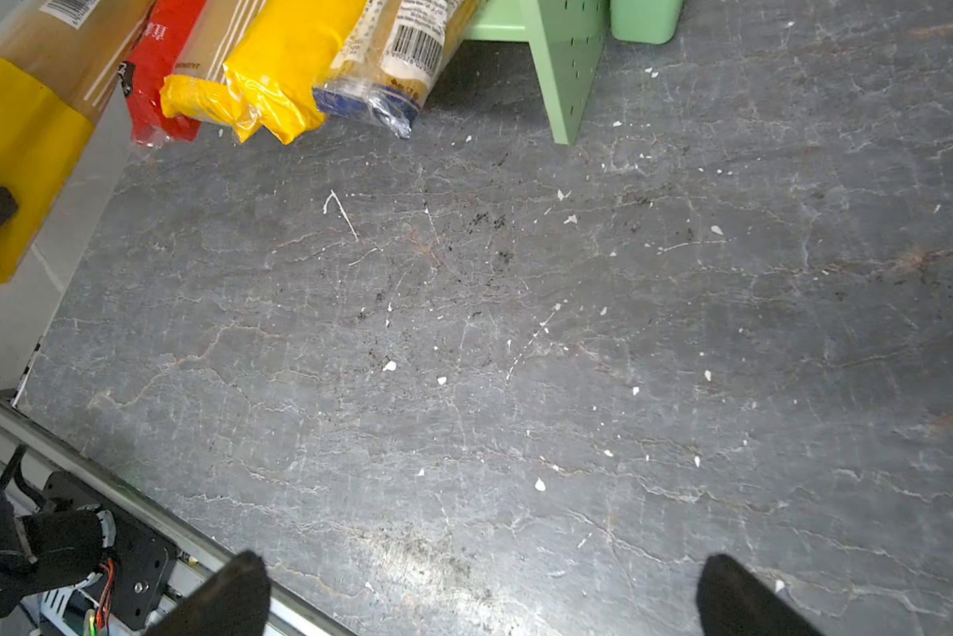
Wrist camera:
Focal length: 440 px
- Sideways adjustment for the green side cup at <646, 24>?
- right by 12.7 cm
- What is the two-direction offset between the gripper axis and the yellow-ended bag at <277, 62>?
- left by 13.9 cm, up by 9.9 cm
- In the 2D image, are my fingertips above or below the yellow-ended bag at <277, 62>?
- below
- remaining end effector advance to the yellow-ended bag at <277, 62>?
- 26.0 cm
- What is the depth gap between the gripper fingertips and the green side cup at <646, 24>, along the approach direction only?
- 36.9 cm
